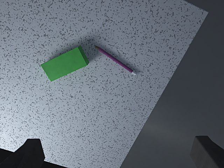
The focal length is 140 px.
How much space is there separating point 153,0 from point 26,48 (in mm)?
320

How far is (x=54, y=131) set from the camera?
436mm

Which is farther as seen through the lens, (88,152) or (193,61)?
(193,61)

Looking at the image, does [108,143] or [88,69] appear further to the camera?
[108,143]

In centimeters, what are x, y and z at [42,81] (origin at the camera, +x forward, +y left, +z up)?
(38.0, 18.6, 0.7)

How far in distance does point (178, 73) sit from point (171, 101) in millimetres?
227

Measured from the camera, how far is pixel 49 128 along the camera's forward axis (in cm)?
43.2

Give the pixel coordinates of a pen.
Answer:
[115, 60]

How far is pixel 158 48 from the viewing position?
0.349 m

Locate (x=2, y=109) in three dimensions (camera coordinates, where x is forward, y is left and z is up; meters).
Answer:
(0.411, 0.317, -0.075)

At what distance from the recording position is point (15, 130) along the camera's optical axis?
43.6 centimetres

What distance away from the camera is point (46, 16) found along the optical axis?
0.326m

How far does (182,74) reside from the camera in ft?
3.396

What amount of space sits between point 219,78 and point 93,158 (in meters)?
1.057

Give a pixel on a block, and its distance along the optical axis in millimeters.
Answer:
[65,63], 332 millimeters

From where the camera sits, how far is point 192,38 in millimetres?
340

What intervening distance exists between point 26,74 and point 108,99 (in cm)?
22.8

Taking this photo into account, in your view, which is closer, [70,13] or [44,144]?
[70,13]

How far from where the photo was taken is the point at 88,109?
0.409m
